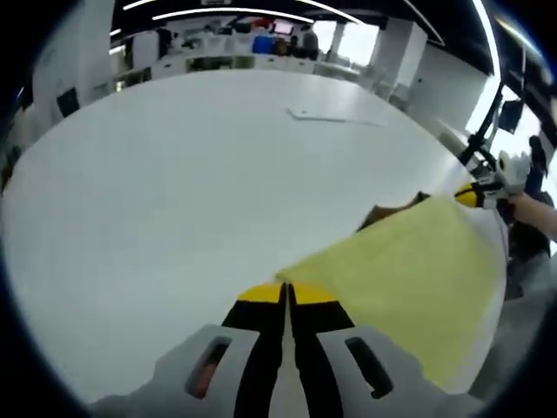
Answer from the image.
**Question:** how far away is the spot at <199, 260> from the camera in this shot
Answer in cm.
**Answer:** ~13.3 cm

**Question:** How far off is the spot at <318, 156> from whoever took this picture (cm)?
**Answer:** ~25.8 cm

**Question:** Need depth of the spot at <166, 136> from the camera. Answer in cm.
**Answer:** ~23.8 cm

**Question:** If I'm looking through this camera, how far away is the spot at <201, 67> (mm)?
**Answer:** ~2854 mm

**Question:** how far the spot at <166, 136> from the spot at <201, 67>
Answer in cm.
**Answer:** ~418.8 cm

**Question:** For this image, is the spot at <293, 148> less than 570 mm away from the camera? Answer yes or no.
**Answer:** yes

